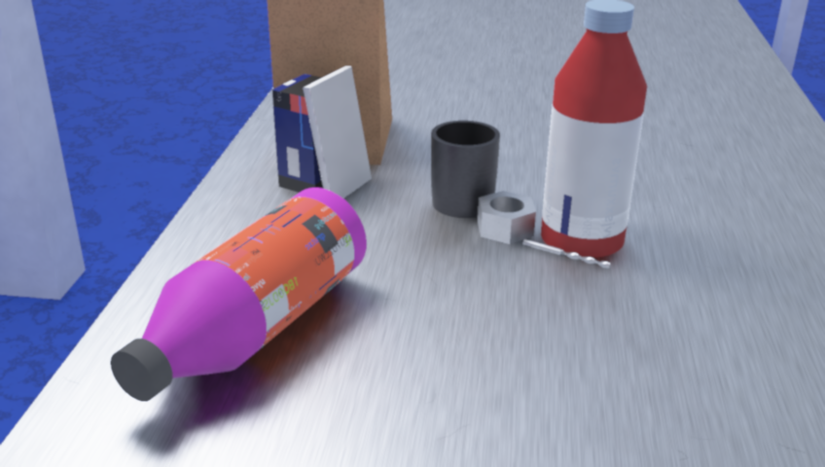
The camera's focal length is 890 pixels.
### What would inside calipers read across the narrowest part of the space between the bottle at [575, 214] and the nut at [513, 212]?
0.5 cm.

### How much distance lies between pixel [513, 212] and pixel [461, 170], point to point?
4.9 cm.

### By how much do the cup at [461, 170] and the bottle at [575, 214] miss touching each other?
4.2 cm.

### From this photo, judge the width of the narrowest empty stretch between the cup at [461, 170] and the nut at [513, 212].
0.5 cm.

